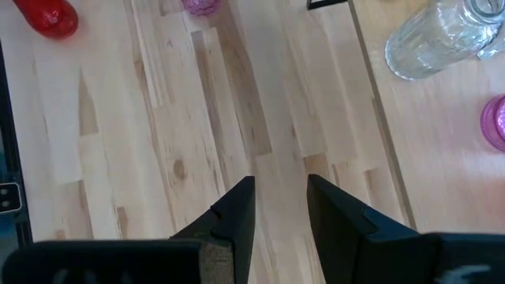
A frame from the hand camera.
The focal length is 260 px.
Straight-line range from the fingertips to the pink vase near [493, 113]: 28.1 centimetres.
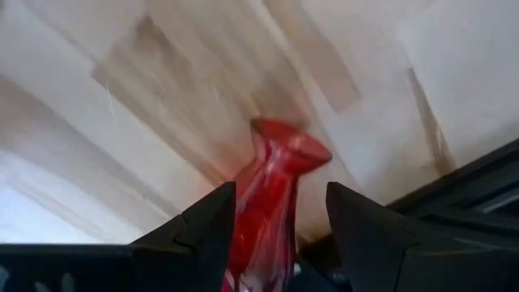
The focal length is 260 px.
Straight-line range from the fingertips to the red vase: 3.4 centimetres.
